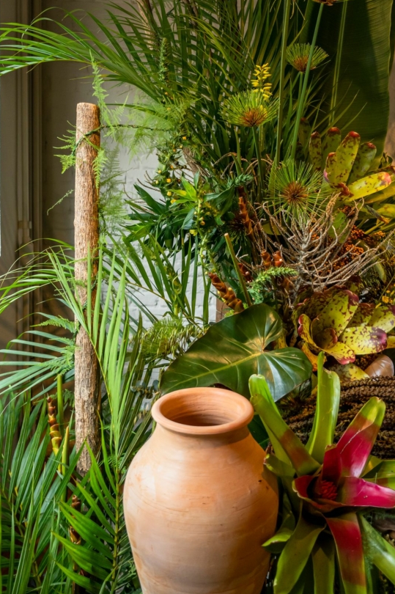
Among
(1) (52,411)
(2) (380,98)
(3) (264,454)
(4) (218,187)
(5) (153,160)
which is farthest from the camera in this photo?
(5) (153,160)

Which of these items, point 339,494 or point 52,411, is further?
point 52,411

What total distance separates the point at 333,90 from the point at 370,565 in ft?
3.61

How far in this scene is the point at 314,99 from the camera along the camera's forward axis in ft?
5.18

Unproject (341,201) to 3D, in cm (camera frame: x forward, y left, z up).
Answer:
(131, -35, 23)

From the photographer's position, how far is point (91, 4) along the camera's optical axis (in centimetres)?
247

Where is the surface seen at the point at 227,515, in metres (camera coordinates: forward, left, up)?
(0.74, -0.04, -0.29)

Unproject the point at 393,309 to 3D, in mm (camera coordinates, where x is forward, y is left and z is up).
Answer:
(1281, -457, -29)

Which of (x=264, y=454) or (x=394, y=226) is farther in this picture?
(x=394, y=226)

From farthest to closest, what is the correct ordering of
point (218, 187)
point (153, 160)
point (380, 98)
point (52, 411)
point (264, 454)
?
point (153, 160), point (380, 98), point (218, 187), point (52, 411), point (264, 454)

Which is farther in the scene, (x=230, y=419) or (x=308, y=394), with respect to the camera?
(x=308, y=394)

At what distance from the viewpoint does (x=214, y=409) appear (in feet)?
2.83

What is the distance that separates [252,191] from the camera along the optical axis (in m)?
1.39

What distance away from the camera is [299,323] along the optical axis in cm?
123

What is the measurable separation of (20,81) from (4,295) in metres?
1.48

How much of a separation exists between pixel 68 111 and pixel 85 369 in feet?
5.97

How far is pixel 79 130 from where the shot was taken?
3.41ft

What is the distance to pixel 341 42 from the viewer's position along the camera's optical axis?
4.46ft

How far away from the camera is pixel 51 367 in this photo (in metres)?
1.28

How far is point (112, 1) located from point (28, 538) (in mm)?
2341

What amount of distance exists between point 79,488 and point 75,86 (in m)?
2.07

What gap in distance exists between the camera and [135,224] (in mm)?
1365

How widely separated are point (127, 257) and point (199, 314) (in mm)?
1671
